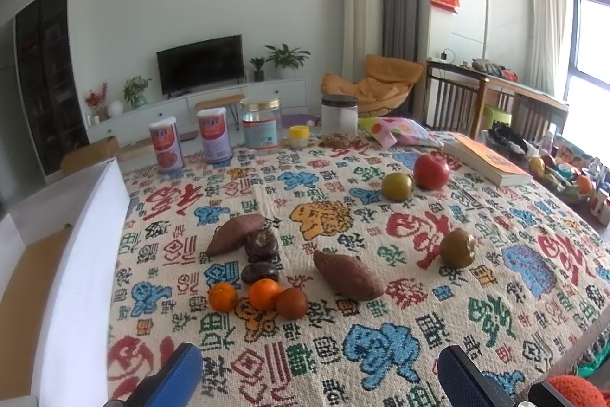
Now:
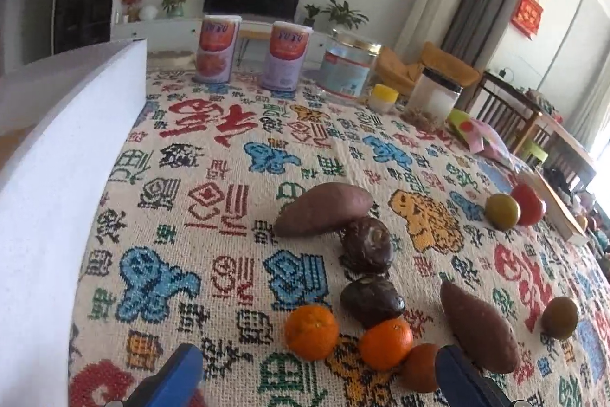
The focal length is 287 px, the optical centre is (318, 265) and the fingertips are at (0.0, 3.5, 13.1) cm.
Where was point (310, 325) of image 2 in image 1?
[216, 291]
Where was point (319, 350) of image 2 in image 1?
[222, 303]
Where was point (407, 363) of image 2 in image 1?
[277, 302]
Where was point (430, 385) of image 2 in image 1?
[296, 314]
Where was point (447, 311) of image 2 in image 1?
[319, 269]
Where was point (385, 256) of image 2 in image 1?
[269, 249]
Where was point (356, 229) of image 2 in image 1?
[249, 238]
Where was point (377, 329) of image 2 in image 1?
[252, 286]
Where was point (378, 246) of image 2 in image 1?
[264, 244]
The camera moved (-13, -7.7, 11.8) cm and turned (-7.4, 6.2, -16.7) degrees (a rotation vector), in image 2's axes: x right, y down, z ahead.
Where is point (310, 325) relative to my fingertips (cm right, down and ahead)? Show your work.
Match in image 1: (216, 291)
Lens distortion: too large to triangulate
Depth by eye: about 15.6 cm
Right of the camera = (x - centre x) * depth / focal length = (310 - 318) * 15.6 / 287 = -0.4 cm
Down from the camera = (y - centre y) * depth / focal length = (325 - 265) * 15.6 / 287 = 3.3 cm
From the fingertips = (right, down, depth) - fingertips = (-0.4, 3.3, 15.6) - (0.0, 3.5, 13.1) = (-0.4, -0.2, 2.5) cm
Would closing now pinch that exact spot? no
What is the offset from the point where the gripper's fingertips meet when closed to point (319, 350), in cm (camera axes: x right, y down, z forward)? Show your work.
Match in image 1: (222, 303)
Lens distortion: small
With the camera's turn undone = (222, 303) rotated by (7.4, -6.2, 16.7) degrees = (185, 232)
Shift in x = 185 - 319 = -134 px
Pixels from centre = 185 - 318 = -133 px
Depth = (focal length * move right - pixels from centre * move ahead) / shift = (287 * (-13) - (-133) * 11.8) / (-134) = (-3731 - (-1569.4)) / (-134) = -2161.6 / (-134) = 16.1 cm
Right of the camera = (x - centre x) * depth / focal length = (319 - 318) * 16.1 / 287 = 0.1 cm
Down from the camera = (y - centre y) * depth / focal length = (350 - 265) * 16.1 / 287 = 4.8 cm
From the fingertips = (right, down, depth) - fingertips = (0.1, 4.8, 16.1) - (0.0, 3.5, 13.1) = (0.1, 1.3, 3.0) cm
Would closing now pinch that exact spot? no
